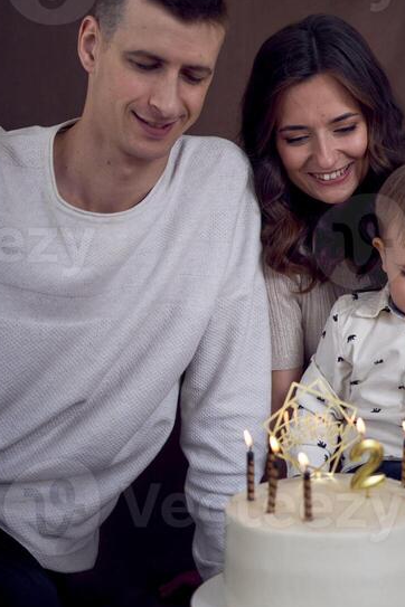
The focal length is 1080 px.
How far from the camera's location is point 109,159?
1787mm

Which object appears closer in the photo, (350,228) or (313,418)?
(313,418)

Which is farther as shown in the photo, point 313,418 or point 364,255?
point 364,255

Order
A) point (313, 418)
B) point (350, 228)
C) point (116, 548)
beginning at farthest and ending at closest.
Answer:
point (116, 548) > point (350, 228) > point (313, 418)

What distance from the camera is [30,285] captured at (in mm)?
1779

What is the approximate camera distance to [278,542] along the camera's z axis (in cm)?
126

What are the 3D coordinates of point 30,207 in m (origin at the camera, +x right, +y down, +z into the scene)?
(-0.29, -0.16, 1.81)

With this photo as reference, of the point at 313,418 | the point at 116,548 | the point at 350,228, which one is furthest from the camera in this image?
the point at 116,548

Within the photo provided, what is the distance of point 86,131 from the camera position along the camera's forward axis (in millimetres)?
1821

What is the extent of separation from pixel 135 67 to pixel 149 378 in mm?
513

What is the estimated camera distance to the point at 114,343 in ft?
5.85

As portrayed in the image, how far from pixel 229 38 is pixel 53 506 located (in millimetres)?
1217

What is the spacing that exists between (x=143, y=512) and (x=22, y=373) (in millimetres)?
814

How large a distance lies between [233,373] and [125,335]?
0.20m

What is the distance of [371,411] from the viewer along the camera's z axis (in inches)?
72.0

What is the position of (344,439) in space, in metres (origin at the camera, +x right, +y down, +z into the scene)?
(0.20, 0.20, 1.56)

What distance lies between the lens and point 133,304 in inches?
70.9

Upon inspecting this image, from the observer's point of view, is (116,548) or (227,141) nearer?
(227,141)

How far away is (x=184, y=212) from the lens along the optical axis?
1859 millimetres

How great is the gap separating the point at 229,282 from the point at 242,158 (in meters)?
0.26

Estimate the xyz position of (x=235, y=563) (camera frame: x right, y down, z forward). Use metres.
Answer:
(0.04, 0.31, 1.32)

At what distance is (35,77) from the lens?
2.41 m

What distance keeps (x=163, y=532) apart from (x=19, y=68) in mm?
1080
